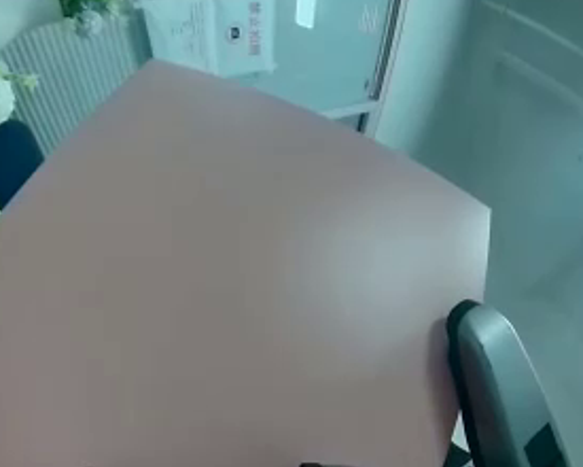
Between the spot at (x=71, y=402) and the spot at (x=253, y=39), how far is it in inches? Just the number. 52.7
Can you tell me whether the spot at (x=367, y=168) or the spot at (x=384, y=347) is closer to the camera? spot at (x=384, y=347)
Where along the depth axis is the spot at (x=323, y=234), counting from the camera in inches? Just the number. 5.0
